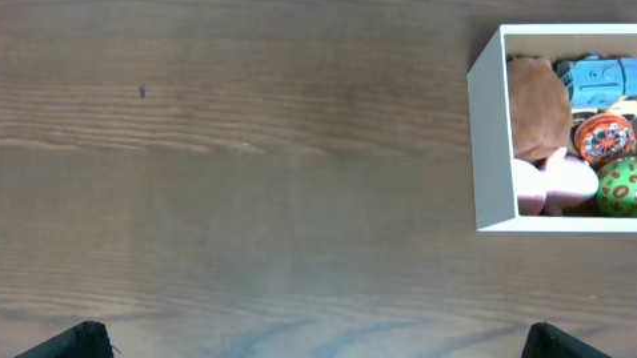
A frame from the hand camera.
depth from camera for the spot at [492, 332]
[centimetres] 45.2 cm
How long would a straight line from the spot at [393, 40] to the spot at [556, 222] be? [centimetres] 27.4 cm
I'm wondering how far the spot at [624, 95] is from the spot at [492, 332]. [centimetres] 27.1 cm
What is the depth value of the spot at [556, 222]? [centimetres] 40.9 cm
Camera-to-spot at [592, 302] range? [centimetres] 45.8 cm
Tell me if the spot at [624, 95] is farther away than the spot at [393, 40]. no
